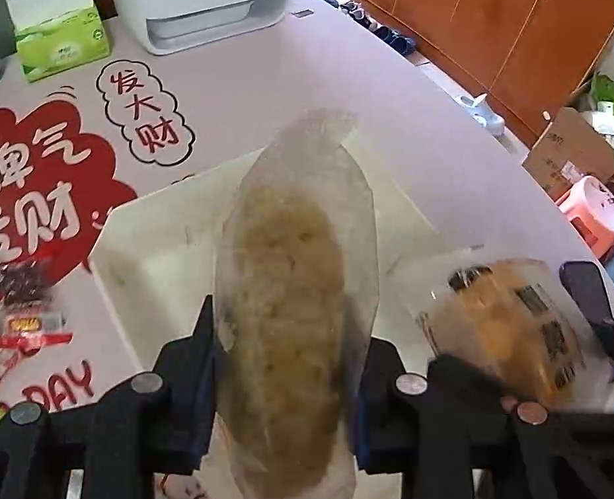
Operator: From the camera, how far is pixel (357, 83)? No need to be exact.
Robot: 53 cm
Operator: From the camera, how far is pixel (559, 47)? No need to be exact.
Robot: 130 cm
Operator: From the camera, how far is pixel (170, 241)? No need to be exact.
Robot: 34 cm
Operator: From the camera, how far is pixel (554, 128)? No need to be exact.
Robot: 133 cm
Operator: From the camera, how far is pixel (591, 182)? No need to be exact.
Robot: 122 cm
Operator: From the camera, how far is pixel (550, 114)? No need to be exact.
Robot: 151 cm
